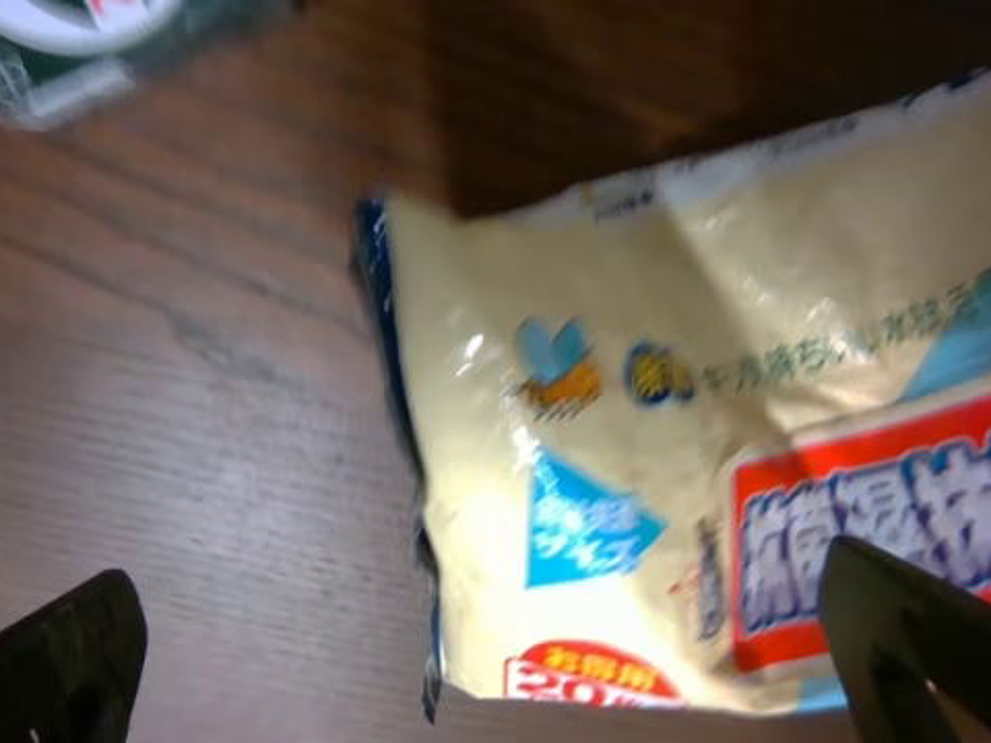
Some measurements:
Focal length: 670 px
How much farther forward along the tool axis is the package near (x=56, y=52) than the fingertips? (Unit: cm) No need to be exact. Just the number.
6
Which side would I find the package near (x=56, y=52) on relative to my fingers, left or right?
left
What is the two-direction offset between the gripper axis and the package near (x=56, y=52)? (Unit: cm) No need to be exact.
left 7; up 7
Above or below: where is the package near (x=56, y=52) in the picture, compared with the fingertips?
above
